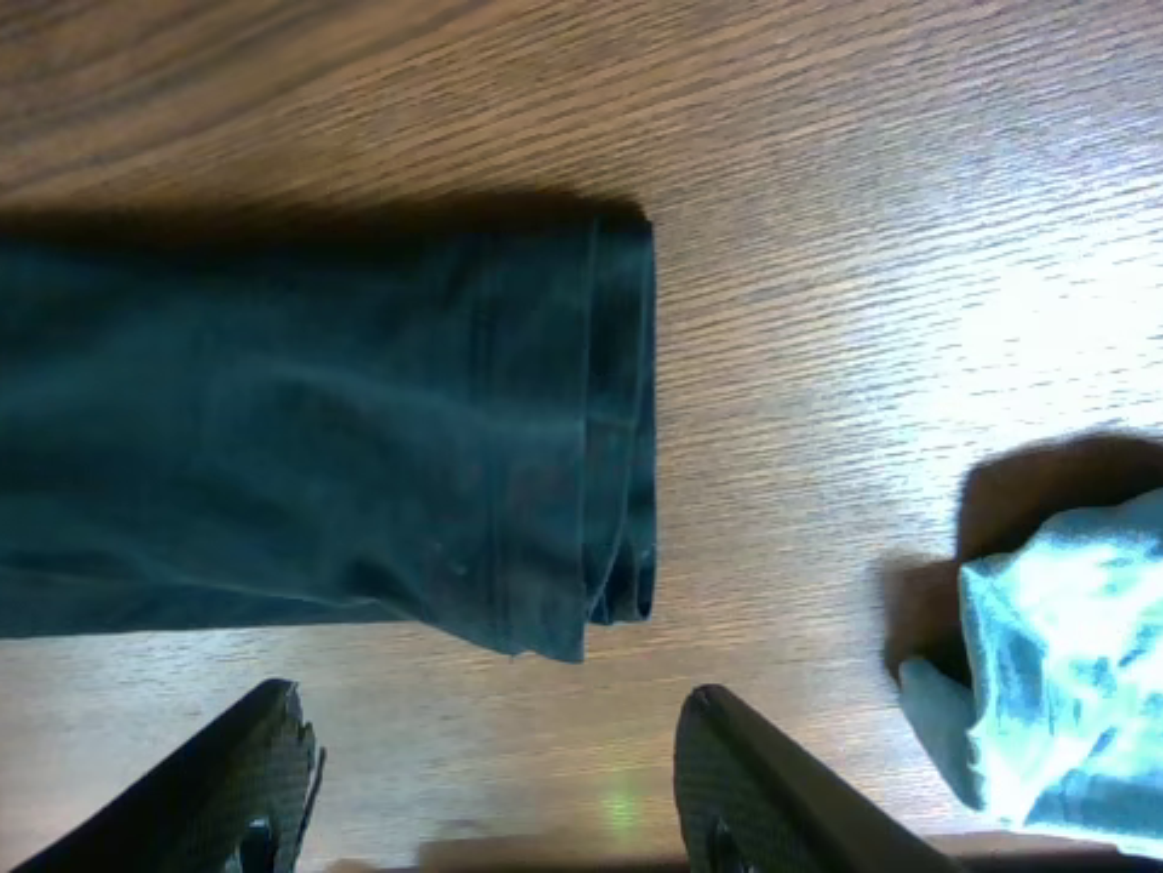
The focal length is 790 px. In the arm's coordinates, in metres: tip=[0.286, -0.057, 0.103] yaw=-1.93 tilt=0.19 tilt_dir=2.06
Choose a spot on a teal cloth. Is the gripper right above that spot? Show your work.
Teal cloth: pixel (1103, 738)
Where the gripper would land: (546, 358)
Error right in the image ≈ 0.159 m
Error up in the image ≈ -0.106 m
Image right, in the arm's axes = (cos(yaw), sin(yaw)) = (cos(-1.93), sin(-1.93)) = (-0.352, -0.936)
Image up, in the arm's axes = (-sin(yaw), cos(yaw)) = (0.936, -0.352)
Move = error right × image right + error up × image up = 0.159 × (-0.352, -0.936) + (-0.106) × (0.936, -0.352) = (-0.155, -0.112) m
Goal = tip + move = (0.286, -0.057) + (-0.155, -0.112) = (0.131, -0.169) m
Distance to move = √((-0.155)² + (-0.112)²) = 0.191 m
Lined up (within 0.02 m)? 0.191 ≥ 0.02, so no
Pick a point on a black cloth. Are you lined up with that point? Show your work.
Black cloth: pixel (64, 440)
Where the gripper would land: (546, 358)
Error right in the image ≈ -0.136 m
Error up in the image ≈ -0.040 m
Image right, in the arm's axes = (cos(yaw), sin(yaw)) = (cos(-1.93), sin(-1.93)) = (-0.352, -0.936)
Image up, in the arm's axes = (-sin(yaw), cos(yaw)) = (0.936, -0.352)
Move = error right × image right + error up × image up = -0.136 × (-0.352, -0.936) + (-0.040) × (0.936, -0.352) = (0.010, 0.141) m
Goal = tip + move = (0.286, -0.057) + (0.010, 0.141) = (0.296, 0.084) m
Distance to move = √(0.010² + 0.141²) = 0.141 m
Lined up (within 0.02 m)? 0.141 ≥ 0.02, so no
